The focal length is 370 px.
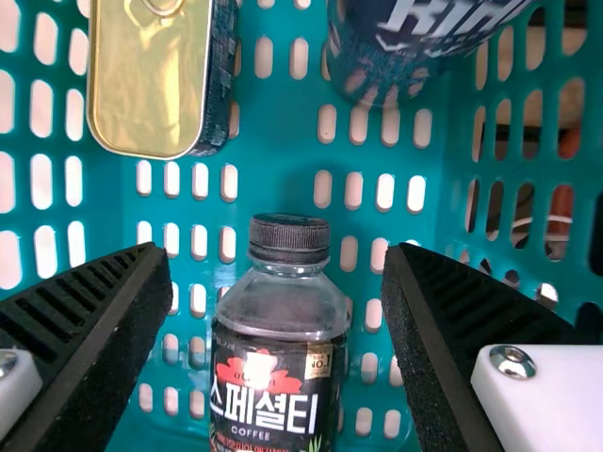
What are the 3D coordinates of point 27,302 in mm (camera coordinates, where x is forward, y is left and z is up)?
(84, 63, -19)

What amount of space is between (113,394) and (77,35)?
0.599 feet

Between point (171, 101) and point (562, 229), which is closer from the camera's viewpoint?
point (562, 229)

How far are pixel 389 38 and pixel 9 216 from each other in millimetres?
170

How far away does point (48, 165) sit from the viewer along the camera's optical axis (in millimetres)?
175

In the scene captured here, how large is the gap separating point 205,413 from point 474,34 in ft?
0.838

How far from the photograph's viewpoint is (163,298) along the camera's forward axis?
0.115 meters

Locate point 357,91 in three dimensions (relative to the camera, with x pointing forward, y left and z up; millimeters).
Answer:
(170, -26, 60)

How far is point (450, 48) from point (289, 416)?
153mm

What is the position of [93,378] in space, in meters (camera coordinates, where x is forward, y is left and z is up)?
(0.072, 0.041, -0.031)

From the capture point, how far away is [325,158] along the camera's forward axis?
214 mm

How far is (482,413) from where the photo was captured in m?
0.062

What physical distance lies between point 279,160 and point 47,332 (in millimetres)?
157

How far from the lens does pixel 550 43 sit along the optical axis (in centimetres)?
12.5

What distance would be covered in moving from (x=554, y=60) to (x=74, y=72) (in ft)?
0.695

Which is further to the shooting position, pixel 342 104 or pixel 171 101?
pixel 342 104

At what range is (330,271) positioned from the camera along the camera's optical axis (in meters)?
0.223

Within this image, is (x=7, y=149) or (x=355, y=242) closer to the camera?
(x=7, y=149)

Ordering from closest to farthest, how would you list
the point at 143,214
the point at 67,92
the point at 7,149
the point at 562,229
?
the point at 562,229 → the point at 7,149 → the point at 67,92 → the point at 143,214

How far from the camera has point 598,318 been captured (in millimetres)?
104

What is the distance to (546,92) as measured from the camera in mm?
126

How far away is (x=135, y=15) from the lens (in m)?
0.163

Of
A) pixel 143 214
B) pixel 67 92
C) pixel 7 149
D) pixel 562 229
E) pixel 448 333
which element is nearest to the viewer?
pixel 448 333
